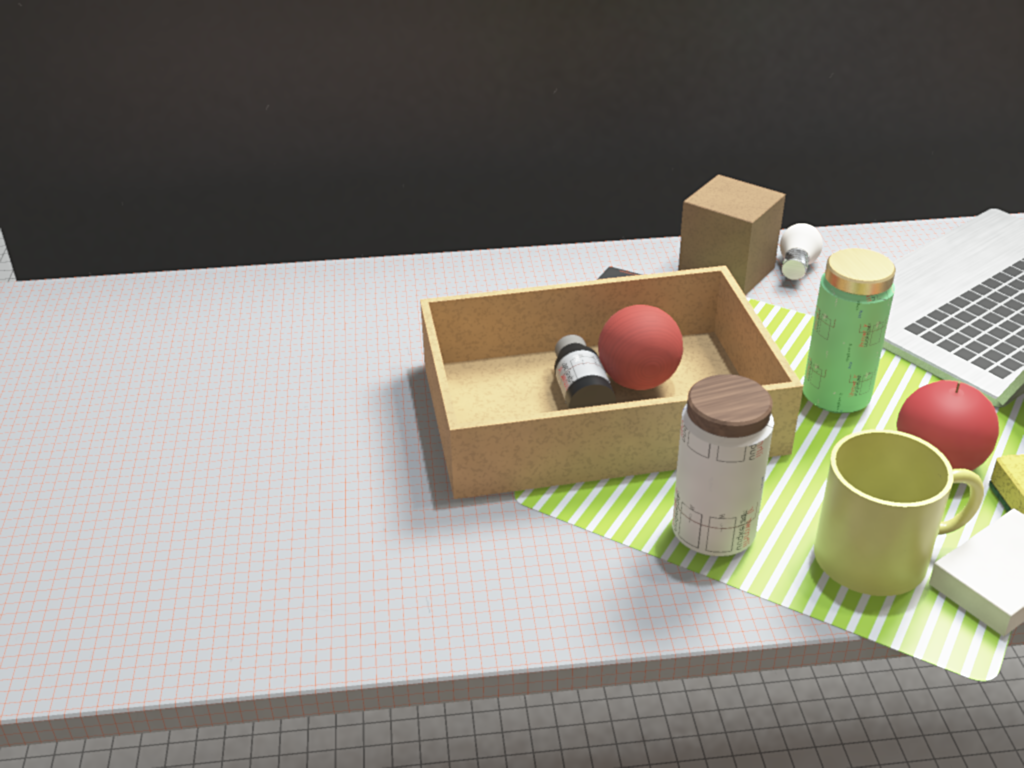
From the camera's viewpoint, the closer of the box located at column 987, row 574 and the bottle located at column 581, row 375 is the box.
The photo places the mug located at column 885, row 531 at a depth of 86.3cm.
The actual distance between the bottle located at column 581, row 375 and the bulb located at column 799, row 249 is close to 34.3cm.
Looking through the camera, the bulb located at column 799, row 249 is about 125.7cm away.
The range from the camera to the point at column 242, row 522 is 97.7cm.
